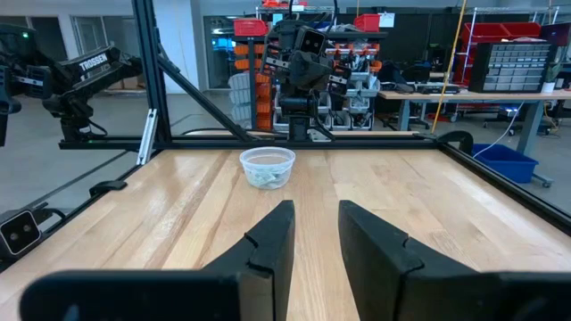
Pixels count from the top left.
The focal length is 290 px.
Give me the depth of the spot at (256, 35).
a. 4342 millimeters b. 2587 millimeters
b. 2587 millimeters

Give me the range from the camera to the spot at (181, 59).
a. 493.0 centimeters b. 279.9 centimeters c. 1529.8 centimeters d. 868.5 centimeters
a. 493.0 centimeters

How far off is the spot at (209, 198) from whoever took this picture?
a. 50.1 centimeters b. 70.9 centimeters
a. 50.1 centimeters

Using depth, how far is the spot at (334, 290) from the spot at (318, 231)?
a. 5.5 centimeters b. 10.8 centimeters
b. 10.8 centimeters

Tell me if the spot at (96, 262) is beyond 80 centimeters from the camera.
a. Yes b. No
b. No

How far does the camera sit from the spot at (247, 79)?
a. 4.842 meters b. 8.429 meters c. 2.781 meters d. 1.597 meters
c. 2.781 meters

